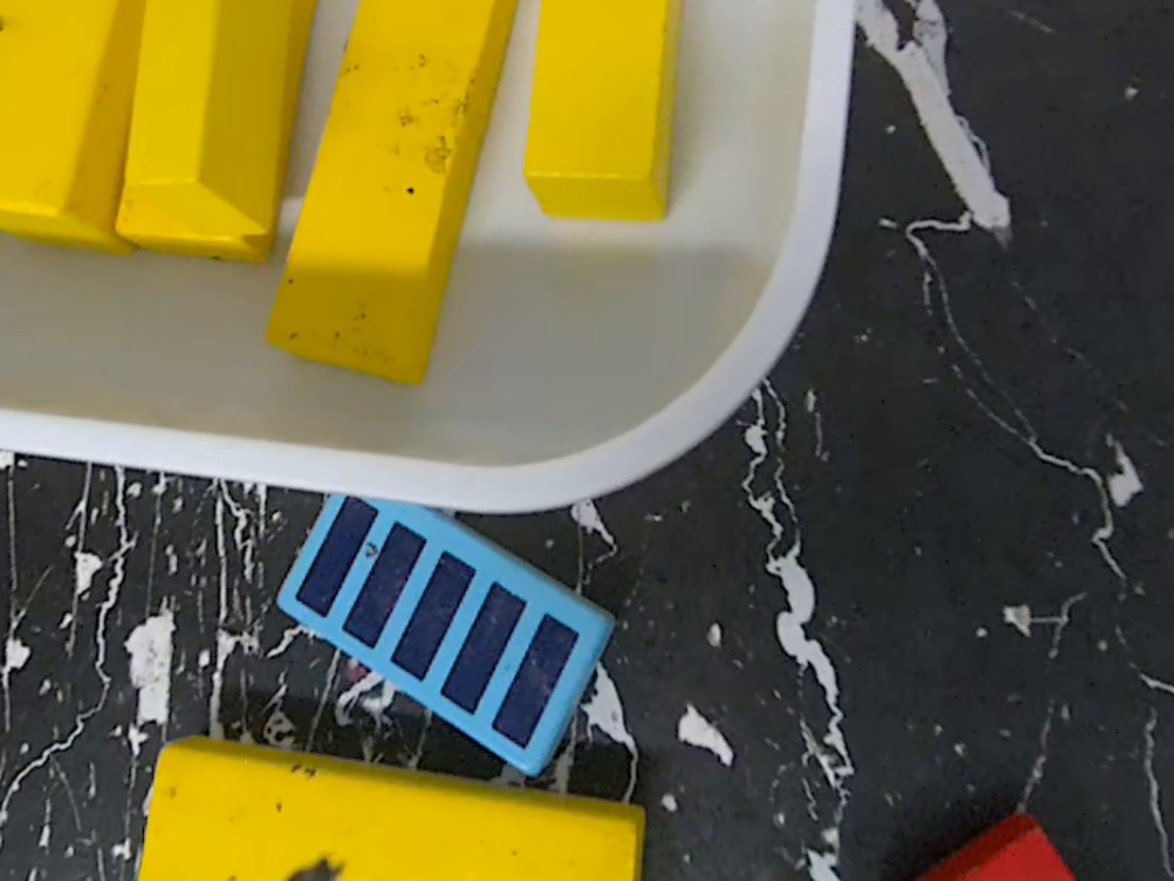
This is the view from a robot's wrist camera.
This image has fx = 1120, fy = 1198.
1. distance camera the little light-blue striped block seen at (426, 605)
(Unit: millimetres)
206
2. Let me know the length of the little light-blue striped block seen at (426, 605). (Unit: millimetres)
58
